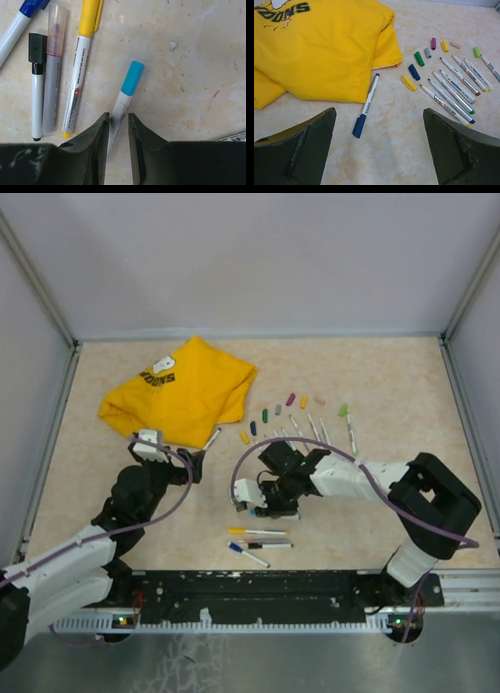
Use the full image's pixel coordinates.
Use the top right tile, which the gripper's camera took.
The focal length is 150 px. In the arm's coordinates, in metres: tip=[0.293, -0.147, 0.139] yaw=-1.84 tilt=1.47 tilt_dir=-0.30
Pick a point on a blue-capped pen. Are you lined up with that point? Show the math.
Blue-capped pen: at (368, 98)
Going straight down, the gripper lands at: (363, 145)
Gap right in the picture ≈ 0.001 m
Gap up in the picture ≈ 0.084 m
Picture right, in the arm's axes = (cos(yaw), sin(yaw)) = (cos(-1.84), sin(-1.84)) = (-0.266, -0.964)
Picture up, in the arm's axes = (-sin(yaw), cos(yaw)) = (0.964, -0.266)
Move = gap right × picture right + gap up × picture up = 0.001 × (-0.266, -0.964) + 0.084 × (0.964, -0.266) = (0.081, -0.023) m
Goal = tip + move = (0.293, -0.147) + (0.081, -0.023) = (0.374, -0.170) m
Distance to move = √(0.081² + (-0.023)²) = 0.084 m
Lined up (within 0.02 m)? 0.084 ≥ 0.02, so no
